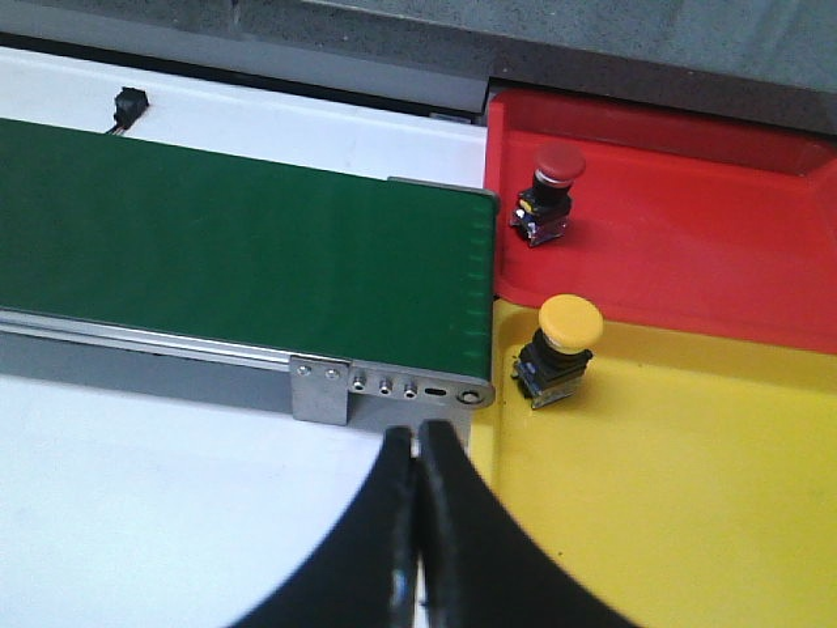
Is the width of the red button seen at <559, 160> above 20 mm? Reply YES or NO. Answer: YES.
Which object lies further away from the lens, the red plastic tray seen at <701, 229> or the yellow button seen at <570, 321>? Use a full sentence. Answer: Checking the red plastic tray seen at <701, 229> against the yellow button seen at <570, 321>, the farther from the camera turns out to be the red plastic tray.
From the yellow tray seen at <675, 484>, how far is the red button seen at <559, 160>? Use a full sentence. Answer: The actual distance between the yellow tray seen at <675, 484> and the red button seen at <559, 160> is close to 229 mm.
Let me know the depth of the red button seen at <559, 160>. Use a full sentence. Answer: The red button seen at <559, 160> lies at roughly 462 mm from the camera.
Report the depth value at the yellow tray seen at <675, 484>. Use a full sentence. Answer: Looking through the camera, the yellow tray seen at <675, 484> is about 394 mm away.
